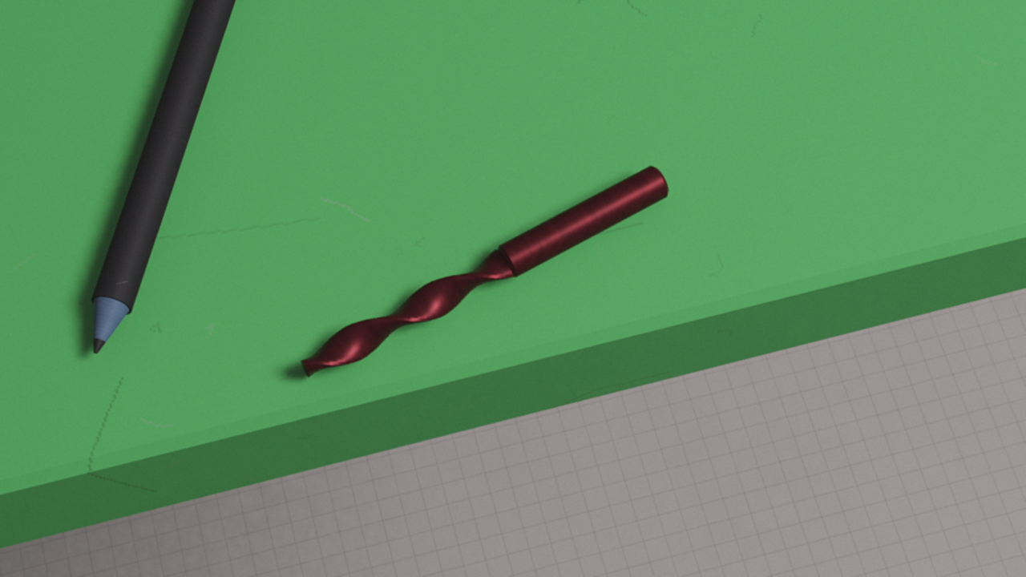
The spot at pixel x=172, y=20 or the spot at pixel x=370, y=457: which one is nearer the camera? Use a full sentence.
Comparing the spot at pixel x=172, y=20 and the spot at pixel x=370, y=457, the smaller distance from the camera belongs to the spot at pixel x=172, y=20.

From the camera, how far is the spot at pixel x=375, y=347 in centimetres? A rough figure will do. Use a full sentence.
From the viewpoint of this photo, the spot at pixel x=375, y=347 is 39 centimetres away.

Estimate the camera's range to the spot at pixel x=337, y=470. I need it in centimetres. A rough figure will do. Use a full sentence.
The depth of the spot at pixel x=337, y=470 is 122 centimetres.

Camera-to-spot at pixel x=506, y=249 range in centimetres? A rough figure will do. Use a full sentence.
The spot at pixel x=506, y=249 sits 39 centimetres from the camera.

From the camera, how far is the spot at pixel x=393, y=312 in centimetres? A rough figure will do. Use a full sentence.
The camera depth at the spot at pixel x=393, y=312 is 39 centimetres.

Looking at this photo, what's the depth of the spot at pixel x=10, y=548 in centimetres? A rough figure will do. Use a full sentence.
The estimated depth of the spot at pixel x=10, y=548 from the camera is 121 centimetres.

